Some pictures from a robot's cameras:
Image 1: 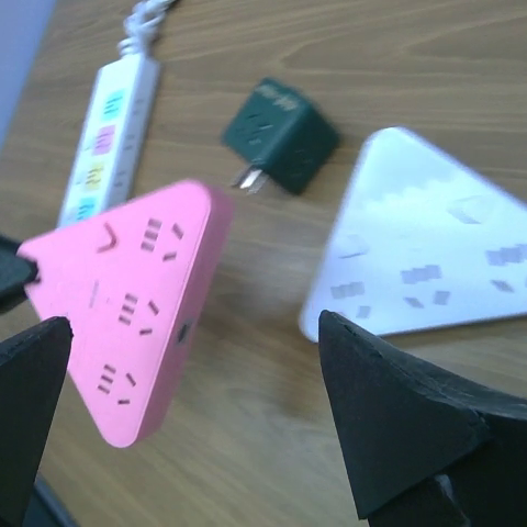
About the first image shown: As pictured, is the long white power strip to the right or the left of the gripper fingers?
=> Left.
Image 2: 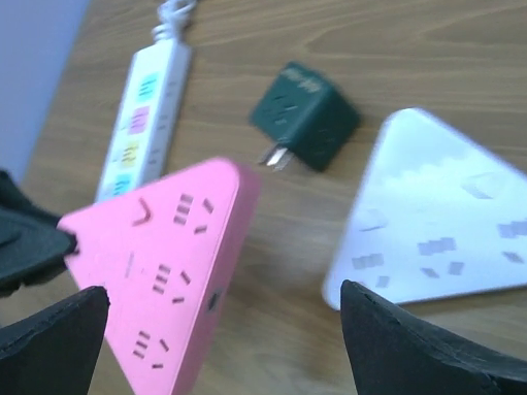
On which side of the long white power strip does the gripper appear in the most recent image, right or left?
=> Right.
